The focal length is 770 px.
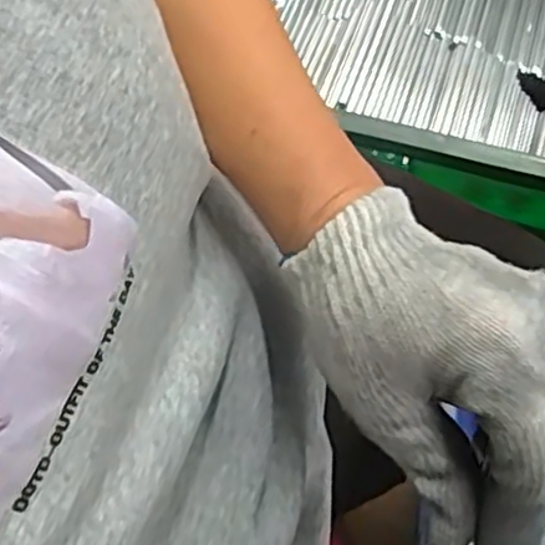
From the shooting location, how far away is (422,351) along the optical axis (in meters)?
0.254

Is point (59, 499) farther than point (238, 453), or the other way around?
point (238, 453)

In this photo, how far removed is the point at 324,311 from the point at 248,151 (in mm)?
68

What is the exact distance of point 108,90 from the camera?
20.3 cm

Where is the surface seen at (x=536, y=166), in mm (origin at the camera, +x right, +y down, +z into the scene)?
(209, -83, 582)

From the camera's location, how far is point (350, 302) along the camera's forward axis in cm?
26.9

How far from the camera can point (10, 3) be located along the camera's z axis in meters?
0.186

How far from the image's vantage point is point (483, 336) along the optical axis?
0.246 m

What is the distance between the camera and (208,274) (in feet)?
1.011

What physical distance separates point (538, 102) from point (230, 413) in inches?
24.54

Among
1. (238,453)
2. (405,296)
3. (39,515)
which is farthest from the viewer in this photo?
(238,453)

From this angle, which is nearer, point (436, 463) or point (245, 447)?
point (436, 463)

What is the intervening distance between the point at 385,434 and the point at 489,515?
43mm

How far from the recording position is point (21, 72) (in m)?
0.186

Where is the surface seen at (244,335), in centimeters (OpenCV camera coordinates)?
(-1.0, 2.4, 31.8)

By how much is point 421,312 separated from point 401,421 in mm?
39

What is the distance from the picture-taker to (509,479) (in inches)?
9.72

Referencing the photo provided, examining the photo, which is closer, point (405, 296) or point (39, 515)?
point (39, 515)

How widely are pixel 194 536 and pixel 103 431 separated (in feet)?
0.334

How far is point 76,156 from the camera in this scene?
0.195 meters

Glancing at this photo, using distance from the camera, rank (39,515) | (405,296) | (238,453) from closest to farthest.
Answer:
(39,515) → (405,296) → (238,453)

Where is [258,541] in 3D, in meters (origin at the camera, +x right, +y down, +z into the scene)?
(-0.003, 0.096, 0.300)

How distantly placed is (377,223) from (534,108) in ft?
1.974
